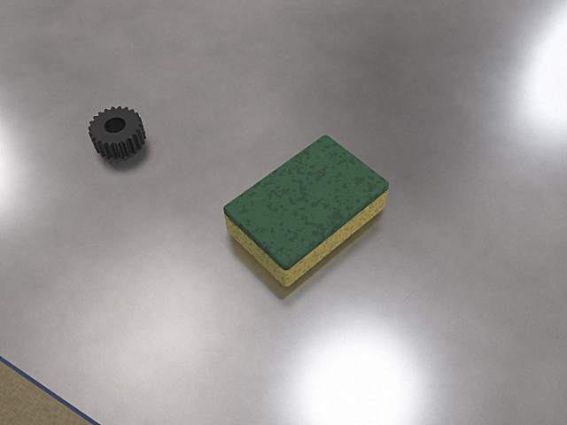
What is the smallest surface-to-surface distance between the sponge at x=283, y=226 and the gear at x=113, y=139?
9.4 centimetres
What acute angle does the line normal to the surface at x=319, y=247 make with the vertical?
89°
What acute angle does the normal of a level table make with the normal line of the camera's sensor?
35°
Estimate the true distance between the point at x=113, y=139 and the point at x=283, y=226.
14.2 centimetres
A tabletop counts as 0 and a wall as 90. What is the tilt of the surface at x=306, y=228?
0°
